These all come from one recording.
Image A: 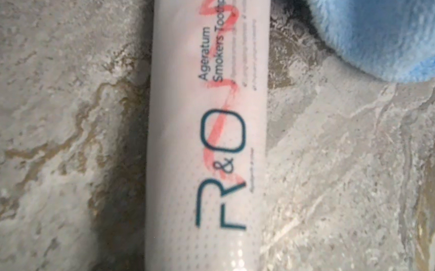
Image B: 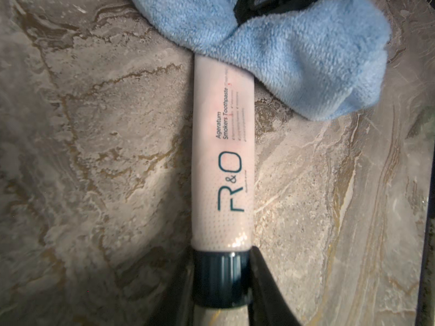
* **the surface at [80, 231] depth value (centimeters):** 9.8
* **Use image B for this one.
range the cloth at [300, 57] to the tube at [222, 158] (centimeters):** 8.2
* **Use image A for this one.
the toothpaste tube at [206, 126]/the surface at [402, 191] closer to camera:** toothpaste tube at [206, 126]
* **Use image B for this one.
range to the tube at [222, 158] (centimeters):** 9.5
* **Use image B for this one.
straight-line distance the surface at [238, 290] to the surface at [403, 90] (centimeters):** 29.3
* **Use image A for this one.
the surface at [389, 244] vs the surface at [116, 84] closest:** surface at [116, 84]
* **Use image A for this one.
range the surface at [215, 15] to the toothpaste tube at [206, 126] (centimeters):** 3.4
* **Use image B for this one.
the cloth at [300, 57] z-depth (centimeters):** 11.3
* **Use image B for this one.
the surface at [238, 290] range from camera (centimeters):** 7.7
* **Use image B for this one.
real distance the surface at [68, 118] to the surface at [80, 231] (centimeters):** 5.9
